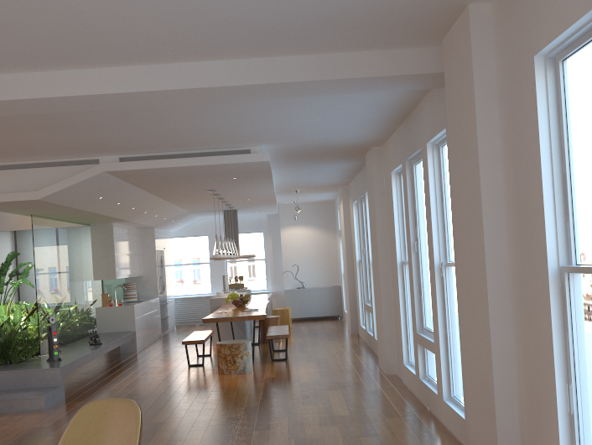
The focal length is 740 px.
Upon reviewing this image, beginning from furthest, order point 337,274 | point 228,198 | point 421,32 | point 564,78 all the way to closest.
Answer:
point 337,274, point 228,198, point 421,32, point 564,78

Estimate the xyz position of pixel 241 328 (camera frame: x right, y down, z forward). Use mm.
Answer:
(-969, 1872, 13042)

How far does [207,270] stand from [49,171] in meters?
10.0

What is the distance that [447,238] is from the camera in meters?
6.12

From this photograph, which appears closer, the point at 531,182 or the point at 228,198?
the point at 531,182

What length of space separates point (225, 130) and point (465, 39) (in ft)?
10.7

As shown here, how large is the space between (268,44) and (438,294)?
2621mm

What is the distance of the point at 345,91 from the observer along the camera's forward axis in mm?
5396

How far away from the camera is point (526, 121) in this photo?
3697mm

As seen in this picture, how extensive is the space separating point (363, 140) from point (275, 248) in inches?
385

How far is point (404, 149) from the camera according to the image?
7304 millimetres

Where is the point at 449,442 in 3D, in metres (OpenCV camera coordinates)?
(1.15, 1.65, 5.53)

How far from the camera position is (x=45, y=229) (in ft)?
34.4

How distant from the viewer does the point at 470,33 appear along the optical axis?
4.17m

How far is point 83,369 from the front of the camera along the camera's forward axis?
10447 mm

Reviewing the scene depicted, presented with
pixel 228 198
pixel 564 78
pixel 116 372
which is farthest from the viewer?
pixel 228 198

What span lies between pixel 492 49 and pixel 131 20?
1.99 m

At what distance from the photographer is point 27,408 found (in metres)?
7.86

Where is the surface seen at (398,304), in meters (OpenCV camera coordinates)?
(1.15, 0.91, 8.29)

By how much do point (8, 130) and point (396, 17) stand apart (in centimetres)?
370

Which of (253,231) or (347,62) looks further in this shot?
(253,231)

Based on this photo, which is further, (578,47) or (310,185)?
(310,185)

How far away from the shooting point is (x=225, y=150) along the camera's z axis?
8246 mm
